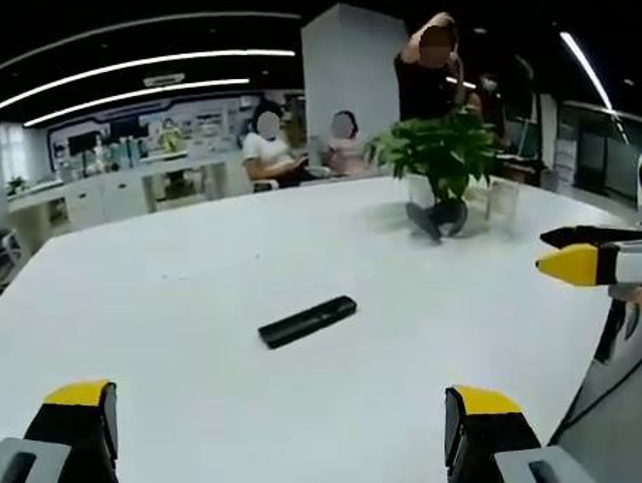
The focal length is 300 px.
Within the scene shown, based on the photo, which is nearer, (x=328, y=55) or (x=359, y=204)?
(x=359, y=204)

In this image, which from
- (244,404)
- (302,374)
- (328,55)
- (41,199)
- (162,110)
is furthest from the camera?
(162,110)

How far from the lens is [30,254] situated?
193.2 cm

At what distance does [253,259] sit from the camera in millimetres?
607

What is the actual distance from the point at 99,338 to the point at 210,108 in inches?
168.23

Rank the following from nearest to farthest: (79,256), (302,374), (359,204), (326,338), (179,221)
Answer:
(302,374)
(326,338)
(79,256)
(179,221)
(359,204)

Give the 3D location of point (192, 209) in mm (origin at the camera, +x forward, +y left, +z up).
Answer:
(988, 453, 113)

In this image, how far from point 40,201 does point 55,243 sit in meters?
1.858

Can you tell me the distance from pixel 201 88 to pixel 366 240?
4.264 metres

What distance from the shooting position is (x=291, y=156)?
2005 millimetres

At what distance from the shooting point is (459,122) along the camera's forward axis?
68.6 cm

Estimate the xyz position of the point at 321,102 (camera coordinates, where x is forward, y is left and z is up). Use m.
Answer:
(3.052, -0.031, 1.528)

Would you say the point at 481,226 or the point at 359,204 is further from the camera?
the point at 359,204

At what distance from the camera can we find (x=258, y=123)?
1.857 metres

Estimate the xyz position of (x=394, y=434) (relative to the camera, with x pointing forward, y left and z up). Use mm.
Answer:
(240, -76, -184)

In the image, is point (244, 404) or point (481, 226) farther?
point (481, 226)

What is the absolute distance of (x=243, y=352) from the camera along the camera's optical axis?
35.4 cm

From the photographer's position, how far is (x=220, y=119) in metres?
3.889

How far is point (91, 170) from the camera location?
125.32 inches

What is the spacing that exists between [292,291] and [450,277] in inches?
11.37

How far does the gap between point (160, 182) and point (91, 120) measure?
1718 millimetres

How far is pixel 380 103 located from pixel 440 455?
9.955ft

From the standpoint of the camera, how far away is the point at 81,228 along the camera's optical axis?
1951mm
